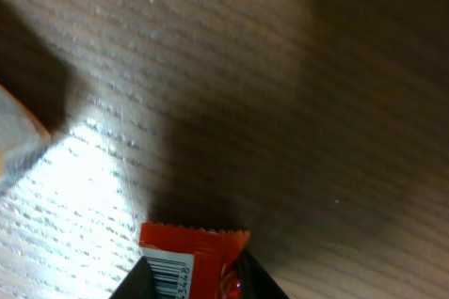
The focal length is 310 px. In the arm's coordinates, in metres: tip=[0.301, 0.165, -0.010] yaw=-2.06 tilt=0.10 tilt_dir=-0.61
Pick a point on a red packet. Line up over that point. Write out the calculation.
Red packet: at (190, 255)
Going straight down, the gripper lands at: (188, 279)
Gap right in the image ≈ 0.001 m
Gap up in the image ≈ 0.014 m
Image right, in the arm's axes = (cos(yaw), sin(yaw)) = (cos(-2.06), sin(-2.06)) = (-0.470, -0.883)
Image up, in the arm's axes = (-sin(yaw), cos(yaw)) = (0.883, -0.470)
Move = gap right × image right + gap up × image up = 0.001 × (-0.470, -0.883) + 0.014 × (0.883, -0.470) = (0.012, -0.007) m
Target = tip + move = (0.301, 0.165) + (0.012, -0.007) = (0.313, 0.158) m
Length of the move = √(0.012² + (-0.007)²) = 0.014 m
Already lined up (within 0.02 m)? 0.014 < 0.02, so yes
